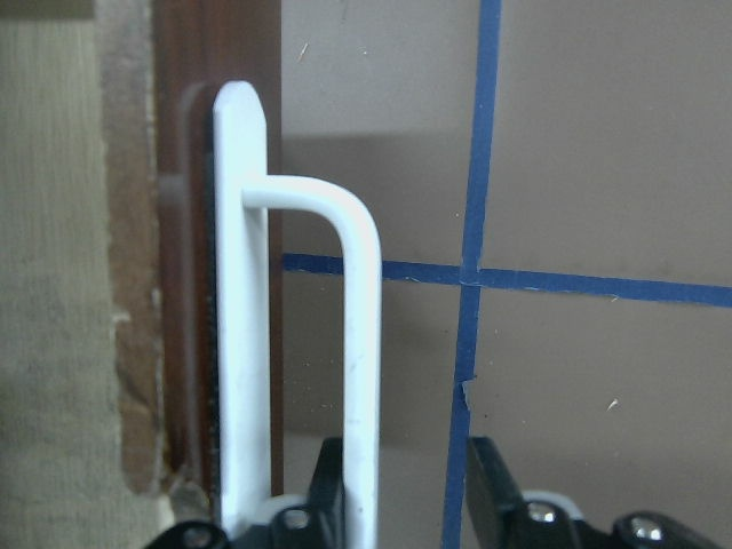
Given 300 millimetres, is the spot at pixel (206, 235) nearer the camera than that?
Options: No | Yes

Yes

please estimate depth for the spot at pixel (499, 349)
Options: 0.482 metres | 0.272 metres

0.272 metres

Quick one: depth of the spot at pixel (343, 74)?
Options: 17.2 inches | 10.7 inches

10.7 inches

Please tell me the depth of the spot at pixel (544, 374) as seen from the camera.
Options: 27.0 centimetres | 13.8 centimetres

27.0 centimetres

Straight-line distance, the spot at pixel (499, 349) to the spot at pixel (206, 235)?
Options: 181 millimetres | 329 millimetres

181 millimetres

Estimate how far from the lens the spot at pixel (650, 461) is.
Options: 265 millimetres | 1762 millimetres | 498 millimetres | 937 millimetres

265 millimetres

